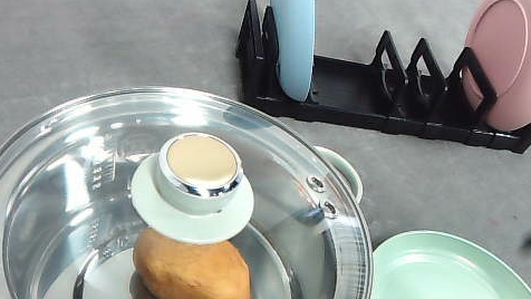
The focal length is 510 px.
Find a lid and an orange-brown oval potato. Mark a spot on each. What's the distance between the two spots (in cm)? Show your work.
Lid: pixel (55, 222), depth: about 35.4 cm
Orange-brown oval potato: pixel (201, 280), depth: about 33.8 cm
Difference across the image: about 11.0 cm
Depth difference = 35.4 - 33.8 = 1.6 cm
Straight-line distance = sqrt(difference across the image^2 + depth difference^2) = sqrt(11.0^2 + 1.6^2) = 11.1 cm
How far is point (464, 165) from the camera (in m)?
0.666
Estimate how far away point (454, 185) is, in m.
0.636
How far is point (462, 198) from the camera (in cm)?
62.6
